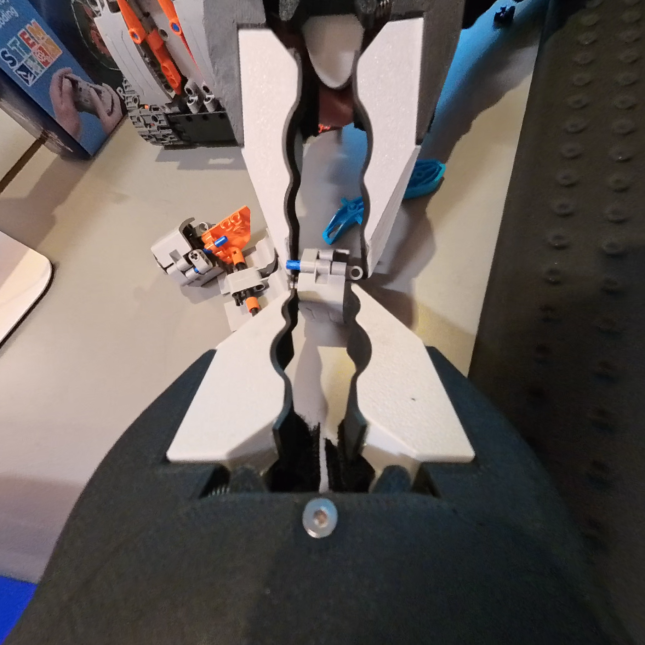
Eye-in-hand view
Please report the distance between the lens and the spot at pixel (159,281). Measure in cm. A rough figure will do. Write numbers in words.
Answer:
Twenty-three centimetres.
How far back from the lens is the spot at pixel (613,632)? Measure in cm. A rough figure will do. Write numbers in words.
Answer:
Four centimetres.
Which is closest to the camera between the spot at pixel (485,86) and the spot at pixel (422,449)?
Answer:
The spot at pixel (422,449).
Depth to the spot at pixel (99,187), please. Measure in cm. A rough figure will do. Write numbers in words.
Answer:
Twenty-eight centimetres.
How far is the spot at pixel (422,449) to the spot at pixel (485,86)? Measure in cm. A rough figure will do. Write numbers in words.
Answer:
Twenty-nine centimetres.
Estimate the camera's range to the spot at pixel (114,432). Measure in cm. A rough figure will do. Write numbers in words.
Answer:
Nineteen centimetres.
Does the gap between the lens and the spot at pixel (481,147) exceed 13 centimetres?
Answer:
Yes.
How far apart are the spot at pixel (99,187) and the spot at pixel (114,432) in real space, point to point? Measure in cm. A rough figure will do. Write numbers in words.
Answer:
Twenty-five centimetres.
